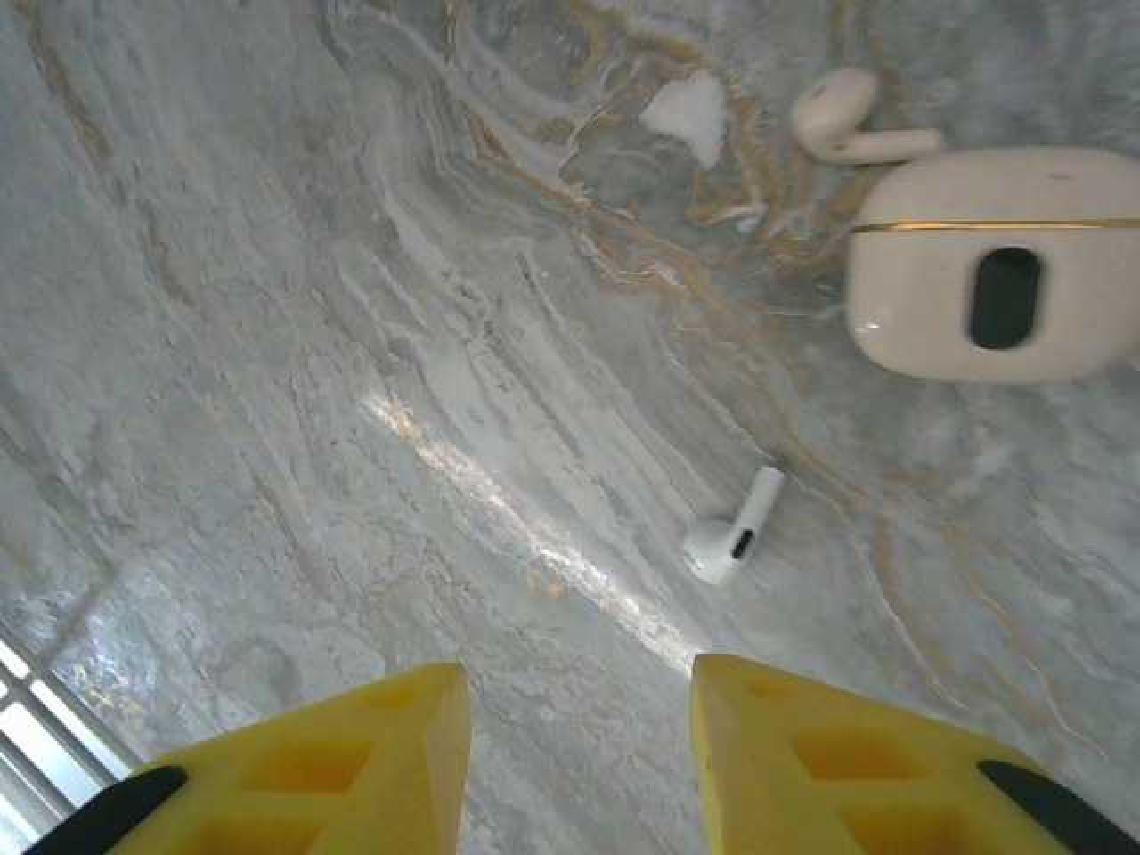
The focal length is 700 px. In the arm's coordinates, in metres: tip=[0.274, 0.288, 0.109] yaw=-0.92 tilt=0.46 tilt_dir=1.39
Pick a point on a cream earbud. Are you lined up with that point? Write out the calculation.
Cream earbud: pixel (832, 122)
Spot straight below the gripper: (684, 535)
Gap right in the image: about 0.032 m
Gap up in the image: about 0.092 m
Image right, in the arm's axes = (cos(yaw), sin(yaw)) = (cos(-0.92), sin(-0.92)) = (0.606, -0.796)
Image up, in the arm's axes = (-sin(yaw), cos(yaw)) = (0.796, 0.606)
Move = gap right * image right + gap up * image up = 0.032 * (0.606, -0.796) + 0.092 * (0.796, 0.606) = (0.093, 0.030) m
Goal = tip + move = (0.274, 0.288) + (0.093, 0.030) = (0.367, 0.318) m
Distance to move = sqrt(0.093^2 + 0.030^2) = 0.098 m
Lined up (within 0.02 m)? 0.098 >= 0.02, so no
